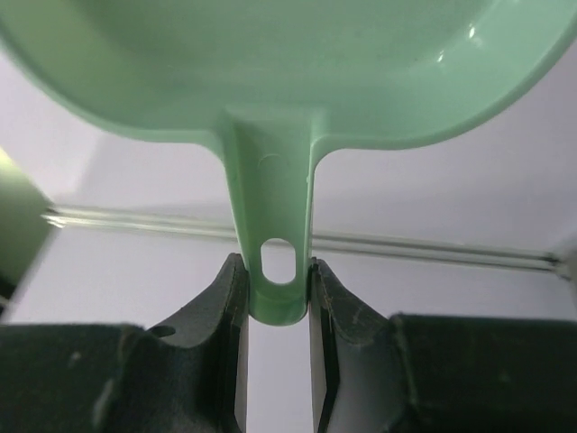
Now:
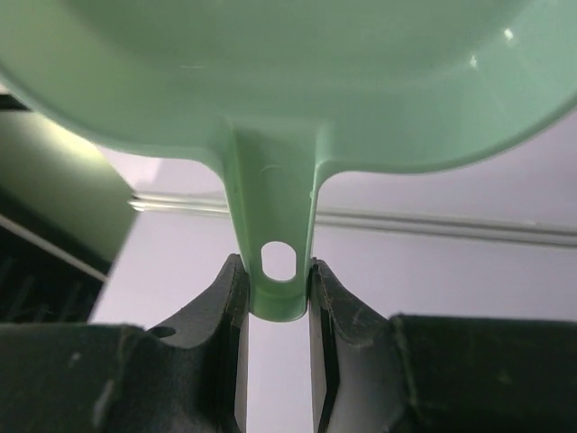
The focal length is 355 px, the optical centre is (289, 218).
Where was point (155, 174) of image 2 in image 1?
[79, 186]
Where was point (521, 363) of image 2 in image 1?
on the gripper
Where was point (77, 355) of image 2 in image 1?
on the gripper
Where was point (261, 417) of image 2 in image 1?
out of view
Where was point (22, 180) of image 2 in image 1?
out of view
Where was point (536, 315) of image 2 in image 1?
hidden
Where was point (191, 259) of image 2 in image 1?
[117, 281]
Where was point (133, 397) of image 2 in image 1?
on the gripper
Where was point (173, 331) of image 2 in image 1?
on the gripper
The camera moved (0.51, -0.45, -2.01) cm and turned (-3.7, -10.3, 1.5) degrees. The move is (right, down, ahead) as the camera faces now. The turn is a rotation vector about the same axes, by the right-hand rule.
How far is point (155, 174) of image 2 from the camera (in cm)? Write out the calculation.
In image 1: (79, 186)
Lens distortion: small
With the camera's turn undone = (79, 186) rotated by (3.7, 10.3, -1.5) degrees = (156, 171)
Parallax in y = 171 - 174 = -3 px, too small to triangulate
Depth: about 70.0 cm
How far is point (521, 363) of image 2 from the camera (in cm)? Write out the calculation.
In image 1: it moves with the camera, so can't triangulate
Depth: about 3.2 cm
